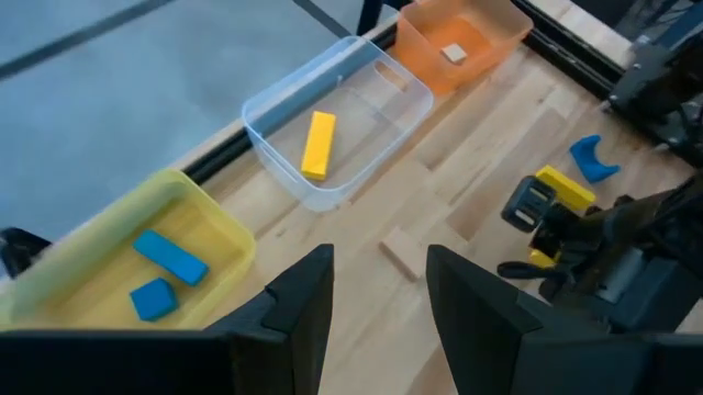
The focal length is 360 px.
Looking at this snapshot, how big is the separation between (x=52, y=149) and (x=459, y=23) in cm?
140.7

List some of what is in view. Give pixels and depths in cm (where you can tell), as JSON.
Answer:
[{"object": "clear bin", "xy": [367, 77]}, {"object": "yellow bin", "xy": [209, 219], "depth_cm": 39.6}, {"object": "orange bin", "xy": [500, 26], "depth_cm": 58.1}]

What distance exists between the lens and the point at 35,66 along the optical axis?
4.474 ft

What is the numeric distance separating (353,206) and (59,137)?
1.36 meters

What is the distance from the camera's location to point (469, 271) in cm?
8.6

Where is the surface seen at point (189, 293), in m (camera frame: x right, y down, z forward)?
(-0.169, 0.095, 0.364)

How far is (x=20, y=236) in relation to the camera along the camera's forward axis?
1.118 ft

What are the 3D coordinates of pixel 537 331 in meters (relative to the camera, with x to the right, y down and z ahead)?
(0.031, 0.022, 0.060)

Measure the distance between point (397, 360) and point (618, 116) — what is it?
1.762ft

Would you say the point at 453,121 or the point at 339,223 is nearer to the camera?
the point at 339,223

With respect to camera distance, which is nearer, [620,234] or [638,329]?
[638,329]

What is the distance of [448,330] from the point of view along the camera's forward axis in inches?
3.54

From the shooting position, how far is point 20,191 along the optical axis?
116.8 cm

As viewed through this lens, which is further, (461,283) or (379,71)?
(379,71)

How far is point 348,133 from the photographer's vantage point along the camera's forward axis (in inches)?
18.74

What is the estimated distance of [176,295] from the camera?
36.1 cm

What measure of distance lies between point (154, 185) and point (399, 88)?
1.128ft

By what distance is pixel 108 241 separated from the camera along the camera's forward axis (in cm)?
34.6
